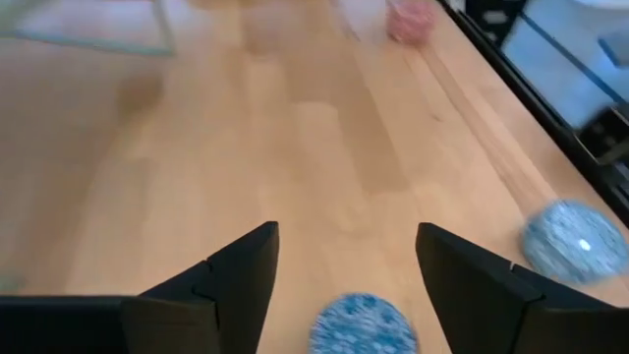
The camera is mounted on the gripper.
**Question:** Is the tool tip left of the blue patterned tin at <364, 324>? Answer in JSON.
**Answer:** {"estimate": true}

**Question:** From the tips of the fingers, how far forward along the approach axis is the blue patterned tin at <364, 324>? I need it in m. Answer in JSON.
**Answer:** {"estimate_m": 0.05}

